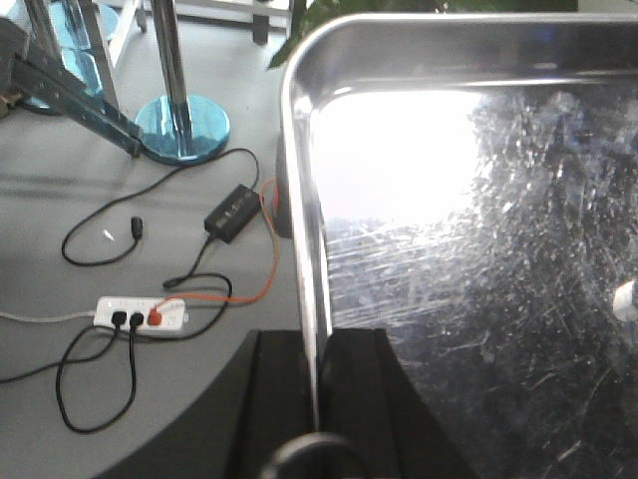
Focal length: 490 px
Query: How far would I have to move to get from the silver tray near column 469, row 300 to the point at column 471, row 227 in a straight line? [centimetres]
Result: 3.1 centimetres
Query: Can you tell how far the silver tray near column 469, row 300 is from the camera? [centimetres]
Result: 19.1 centimetres
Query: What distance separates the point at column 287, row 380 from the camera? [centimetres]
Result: 9.6 centimetres
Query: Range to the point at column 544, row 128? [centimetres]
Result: 22.6 centimetres
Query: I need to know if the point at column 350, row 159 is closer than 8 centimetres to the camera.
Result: nope
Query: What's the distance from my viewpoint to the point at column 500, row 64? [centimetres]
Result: 22.3 centimetres
